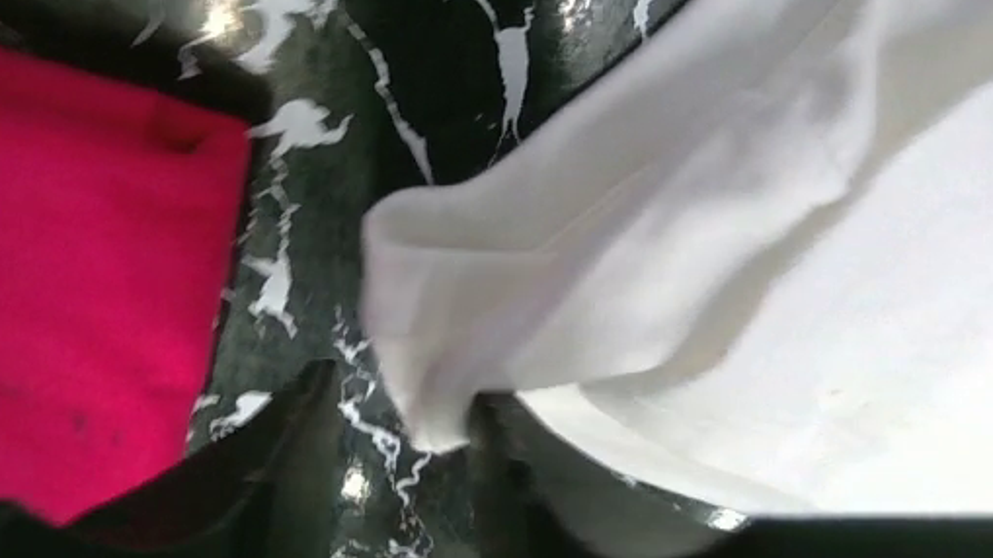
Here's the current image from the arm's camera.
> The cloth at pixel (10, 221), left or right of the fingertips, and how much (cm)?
Estimate: 6.6 centimeters left.
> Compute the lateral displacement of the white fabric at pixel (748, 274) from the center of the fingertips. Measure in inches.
Approximately 2.5 inches right.
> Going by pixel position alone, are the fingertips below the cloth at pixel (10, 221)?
Yes.
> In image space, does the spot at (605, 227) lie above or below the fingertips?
In the image, the spot at (605, 227) is above the fingertips.
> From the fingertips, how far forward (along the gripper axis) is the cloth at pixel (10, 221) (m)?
About 0.009 meters along the axis.
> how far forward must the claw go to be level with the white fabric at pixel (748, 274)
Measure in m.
Roughly 0.010 meters ahead of the tips.
